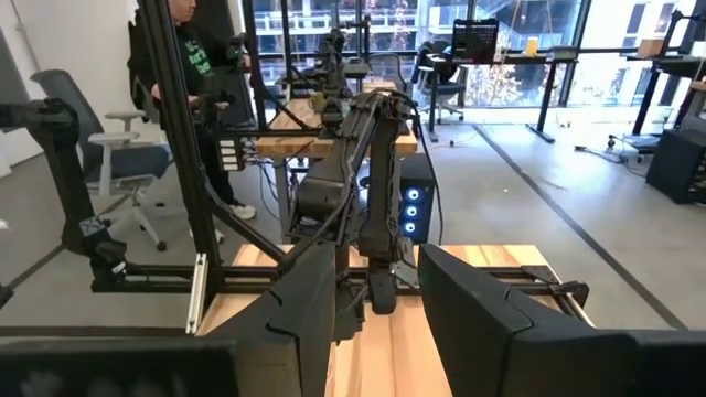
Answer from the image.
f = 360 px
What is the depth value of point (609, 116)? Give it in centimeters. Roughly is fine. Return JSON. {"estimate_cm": 470}
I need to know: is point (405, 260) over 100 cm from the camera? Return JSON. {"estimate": false}
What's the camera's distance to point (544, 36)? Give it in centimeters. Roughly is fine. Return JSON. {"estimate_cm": 442}
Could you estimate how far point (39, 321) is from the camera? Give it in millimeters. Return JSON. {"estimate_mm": 1799}
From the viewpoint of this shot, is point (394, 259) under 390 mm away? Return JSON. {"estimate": false}
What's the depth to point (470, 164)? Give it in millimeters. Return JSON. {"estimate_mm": 3826}
